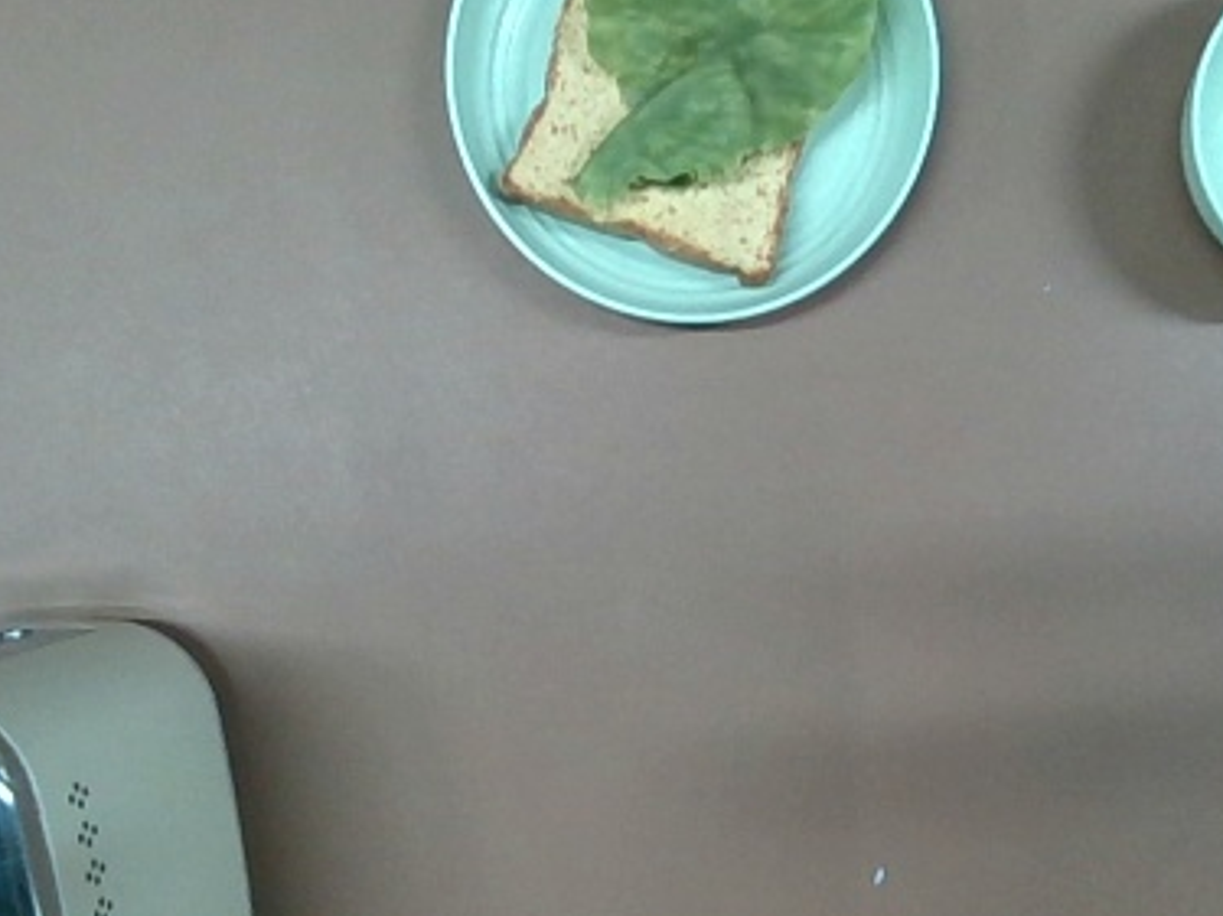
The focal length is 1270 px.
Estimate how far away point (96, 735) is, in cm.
43.4
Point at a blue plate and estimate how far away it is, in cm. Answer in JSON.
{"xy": [862, 167], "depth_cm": 52.4}
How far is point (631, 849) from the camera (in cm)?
56.4
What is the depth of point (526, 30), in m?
0.520
